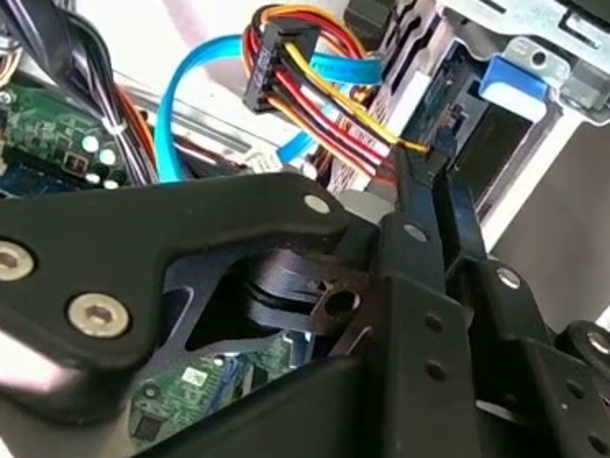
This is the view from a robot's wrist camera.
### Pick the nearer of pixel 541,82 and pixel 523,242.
pixel 541,82

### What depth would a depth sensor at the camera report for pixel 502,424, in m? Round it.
around 0.09 m

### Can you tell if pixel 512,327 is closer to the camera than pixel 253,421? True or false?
false

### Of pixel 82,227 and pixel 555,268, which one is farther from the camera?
pixel 555,268

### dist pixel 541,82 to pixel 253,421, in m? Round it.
around 0.12 m

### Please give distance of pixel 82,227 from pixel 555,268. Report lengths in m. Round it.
around 0.21 m

